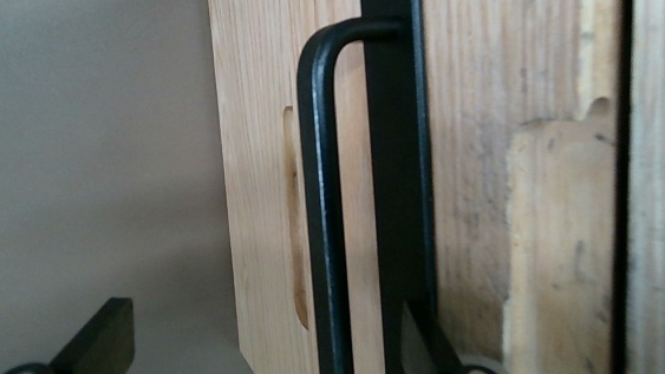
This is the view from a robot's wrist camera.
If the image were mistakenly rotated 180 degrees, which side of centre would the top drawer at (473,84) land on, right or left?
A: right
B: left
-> B
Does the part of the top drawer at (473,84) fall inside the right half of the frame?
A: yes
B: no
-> A
